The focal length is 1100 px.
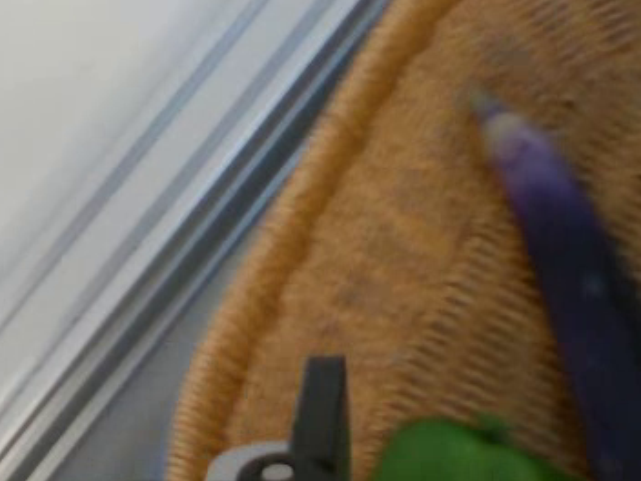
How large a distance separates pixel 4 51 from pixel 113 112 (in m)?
0.065

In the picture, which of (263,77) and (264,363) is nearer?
(264,363)

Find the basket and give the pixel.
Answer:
(399,252)

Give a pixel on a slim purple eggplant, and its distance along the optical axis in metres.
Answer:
[590,307], 0.380 metres

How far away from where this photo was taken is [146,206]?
52.9 cm

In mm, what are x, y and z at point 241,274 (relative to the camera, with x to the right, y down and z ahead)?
(-28, 12, 392)

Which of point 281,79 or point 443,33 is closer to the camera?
point 443,33

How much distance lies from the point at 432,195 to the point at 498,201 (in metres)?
0.026

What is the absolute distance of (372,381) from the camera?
0.420m

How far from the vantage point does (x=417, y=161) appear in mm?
420

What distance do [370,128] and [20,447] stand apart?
0.749ft

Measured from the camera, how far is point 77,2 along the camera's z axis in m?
0.513

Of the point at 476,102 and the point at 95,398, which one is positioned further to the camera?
the point at 95,398

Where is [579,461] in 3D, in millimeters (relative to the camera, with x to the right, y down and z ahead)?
(92, 78, 390)

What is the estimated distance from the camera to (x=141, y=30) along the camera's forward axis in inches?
21.40

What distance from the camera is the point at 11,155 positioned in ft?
1.738

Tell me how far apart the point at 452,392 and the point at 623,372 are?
71 mm

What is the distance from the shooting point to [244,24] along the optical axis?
0.552 m

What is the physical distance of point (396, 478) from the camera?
0.354m
